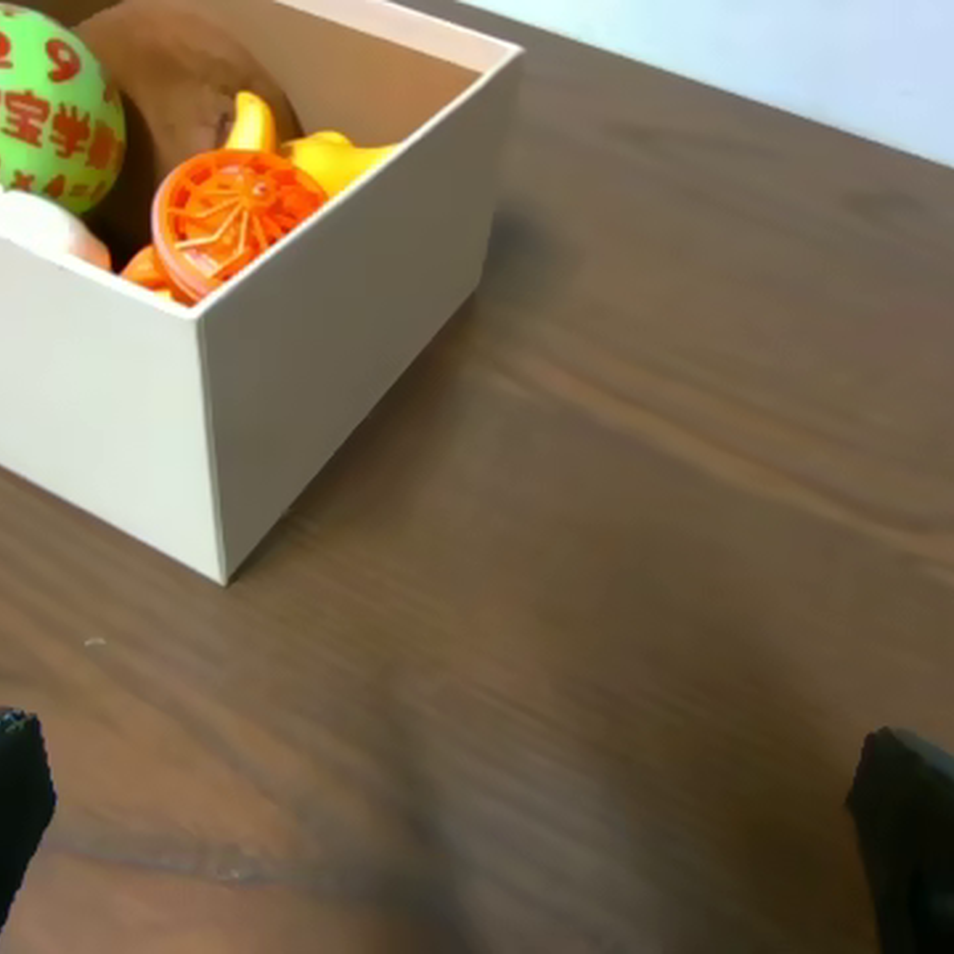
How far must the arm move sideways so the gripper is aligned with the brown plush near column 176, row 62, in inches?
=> 4 in left
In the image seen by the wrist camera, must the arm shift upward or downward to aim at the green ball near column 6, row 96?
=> Up
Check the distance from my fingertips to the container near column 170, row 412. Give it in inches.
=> 5 in
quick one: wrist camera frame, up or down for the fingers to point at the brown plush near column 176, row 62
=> Up
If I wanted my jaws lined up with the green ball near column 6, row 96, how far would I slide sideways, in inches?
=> 5 in left
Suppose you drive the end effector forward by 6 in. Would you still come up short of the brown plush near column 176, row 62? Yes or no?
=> Yes
